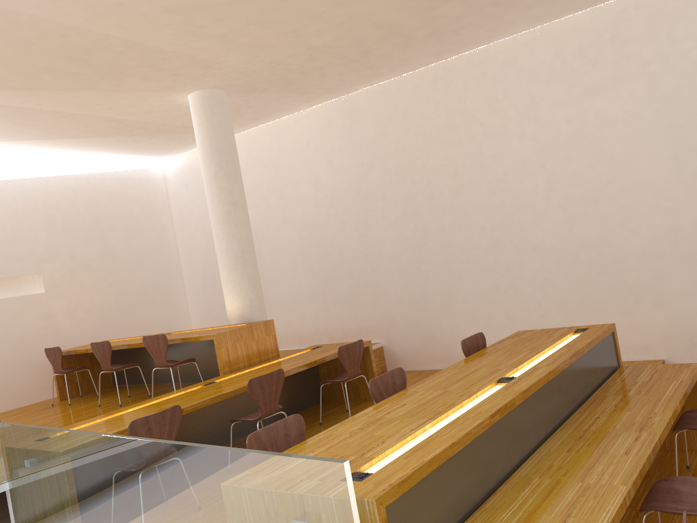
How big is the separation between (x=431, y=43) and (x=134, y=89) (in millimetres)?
3076

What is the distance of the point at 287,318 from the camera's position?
847 centimetres

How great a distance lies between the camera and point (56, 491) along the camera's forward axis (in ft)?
11.3

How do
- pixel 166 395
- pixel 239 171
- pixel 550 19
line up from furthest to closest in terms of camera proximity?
pixel 239 171, pixel 550 19, pixel 166 395

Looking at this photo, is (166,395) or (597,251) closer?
(166,395)

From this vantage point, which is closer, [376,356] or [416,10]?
[416,10]

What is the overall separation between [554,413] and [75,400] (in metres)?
6.01

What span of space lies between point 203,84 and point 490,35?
3009mm

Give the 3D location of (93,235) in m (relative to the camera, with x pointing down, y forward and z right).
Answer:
(-0.37, 8.67, -3.66)

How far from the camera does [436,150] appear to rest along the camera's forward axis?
22.4 feet

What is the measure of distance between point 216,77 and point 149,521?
15.5ft

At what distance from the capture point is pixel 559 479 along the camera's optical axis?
264cm

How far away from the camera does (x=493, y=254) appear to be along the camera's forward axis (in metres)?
6.54

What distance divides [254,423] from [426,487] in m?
3.69

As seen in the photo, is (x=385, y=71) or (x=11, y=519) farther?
(x=385, y=71)

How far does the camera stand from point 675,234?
547cm

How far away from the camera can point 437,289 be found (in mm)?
6995

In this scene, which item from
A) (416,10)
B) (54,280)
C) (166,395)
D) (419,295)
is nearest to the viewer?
(166,395)

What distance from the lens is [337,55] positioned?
20.1 ft

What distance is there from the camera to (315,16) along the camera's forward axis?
5143mm

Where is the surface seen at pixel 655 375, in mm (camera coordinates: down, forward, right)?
(762, 4035, 2050)

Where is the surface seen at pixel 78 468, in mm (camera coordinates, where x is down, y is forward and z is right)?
(1101, 3216, -1438)

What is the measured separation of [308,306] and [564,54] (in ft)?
14.4
